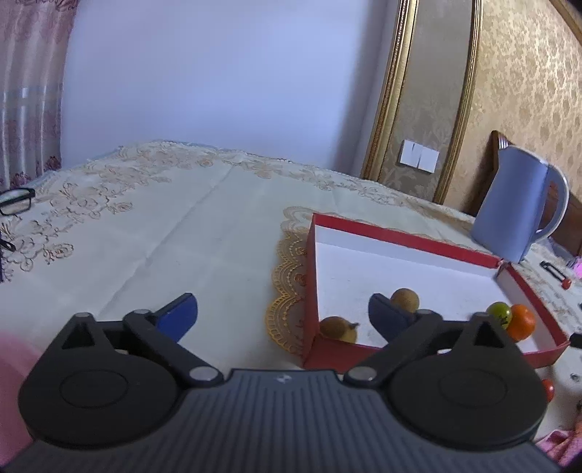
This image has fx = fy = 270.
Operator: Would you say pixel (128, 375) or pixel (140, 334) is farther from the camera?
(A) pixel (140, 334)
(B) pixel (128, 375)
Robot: A
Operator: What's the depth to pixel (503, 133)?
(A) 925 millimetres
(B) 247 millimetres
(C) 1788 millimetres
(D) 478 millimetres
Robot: A
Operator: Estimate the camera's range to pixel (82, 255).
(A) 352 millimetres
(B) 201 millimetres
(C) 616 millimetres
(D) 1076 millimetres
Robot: B
